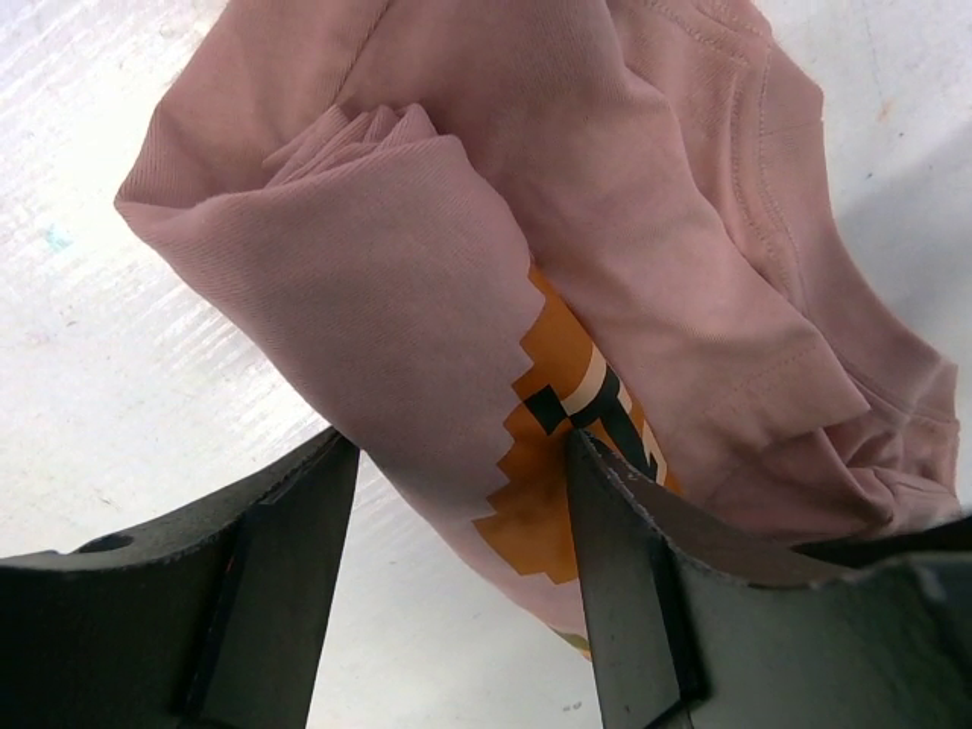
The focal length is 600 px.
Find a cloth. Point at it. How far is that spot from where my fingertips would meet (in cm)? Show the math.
Where the fingertips would meet: pixel (460, 439), depth ≈ 14.9 cm
Cloth: pixel (389, 181), depth ≈ 12.4 cm
Forward = object depth - fingertip depth = 12.4 - 14.9 = -2.5 cm
Right of the fingertips ≈ -1.4 cm
Down from the fingertips ≈ -5.7 cm
Total distance = √(forward² + right² + down²) = √((-2.5)² + (-1.4)² + (-5.7)²) = 6.4 cm
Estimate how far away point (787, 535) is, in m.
0.21
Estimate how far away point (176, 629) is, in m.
0.07
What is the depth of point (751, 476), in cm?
20.8
